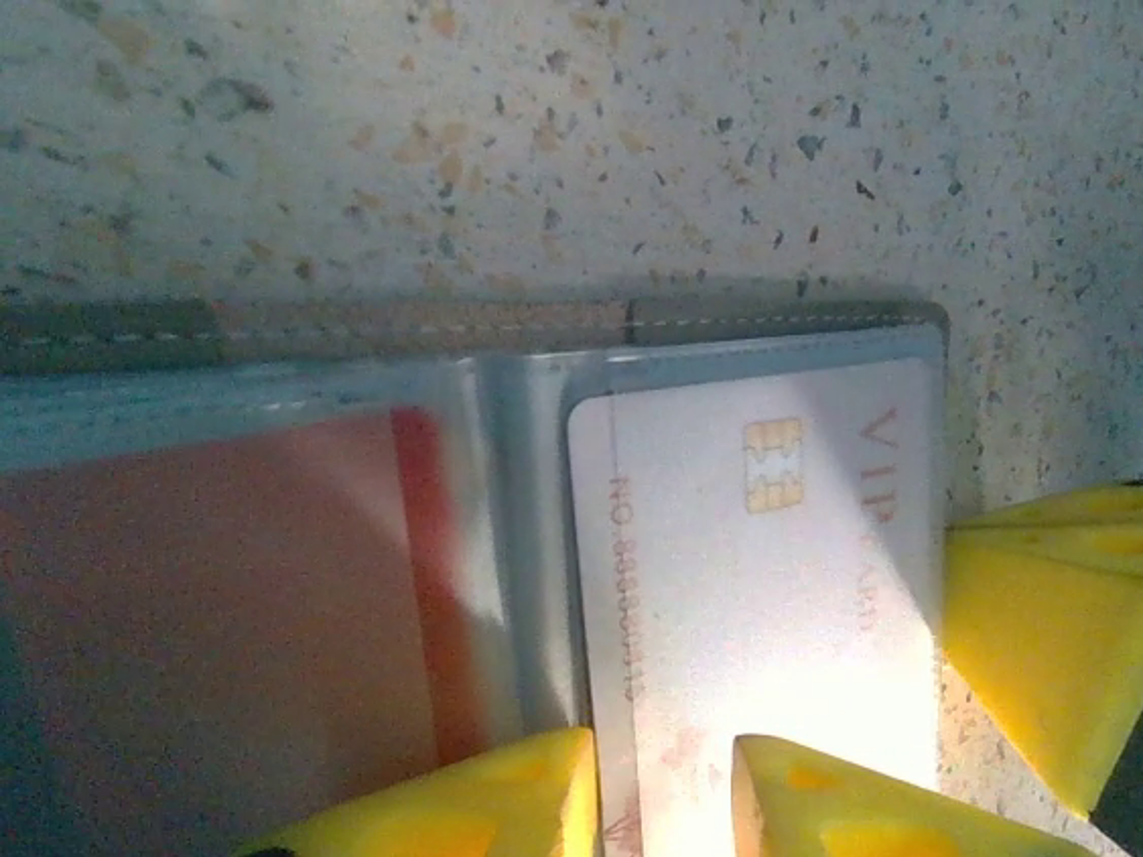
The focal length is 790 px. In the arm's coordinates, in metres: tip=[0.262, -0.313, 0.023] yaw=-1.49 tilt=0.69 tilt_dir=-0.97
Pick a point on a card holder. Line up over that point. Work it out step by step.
Card holder: at (291, 587)
Spot straight below the gripper: (639, 761)
Error right in the picture ≈ -0.037 m
Error up in the picture ≈ 0.028 m
Picture right, in the arm's axes = (cos(yaw), sin(yaw)) = (cos(-1.49), sin(-1.49)) = (0.081, -0.997)
Picture up, in the arm's axes = (-sin(yaw), cos(yaw)) = (0.997, 0.081)
Move = error right × picture right + error up × picture up = -0.037 × (0.081, -0.997) + 0.028 × (0.997, 0.081) = (0.025, 0.039) m
Target = tip + move = (0.262, -0.313) + (0.025, 0.039) = (0.287, -0.274) m
Distance to move = √(0.025² + 0.039²) = 0.046 m
Lined up before the move (within 0.02 m)? 0.046 ≥ 0.02, so no
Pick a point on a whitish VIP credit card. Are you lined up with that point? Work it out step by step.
Whitish VIP credit card: at (760, 533)
Spot straight below the gripper: (639, 761)
Error right in the picture ≈ 0.018 m
Error up in the picture ≈ 0.027 m
Picture right, in the arm's axes = (cos(yaw), sin(yaw)) = (cos(-1.49), sin(-1.49)) = (0.081, -0.997)
Picture up, in the arm's axes = (-sin(yaw), cos(yaw)) = (0.997, 0.081)
Move = error right × picture right + error up × picture up = 0.018 × (0.081, -0.997) + 0.027 × (0.997, 0.081) = (0.028, -0.016) m
Target = tip + move = (0.262, -0.313) + (0.028, -0.016) = (0.290, -0.329) m
Distance to move = √(0.028² + (-0.016)²) = 0.032 m
Lined up (within 0.02 m)? 0.032 ≥ 0.02, so no
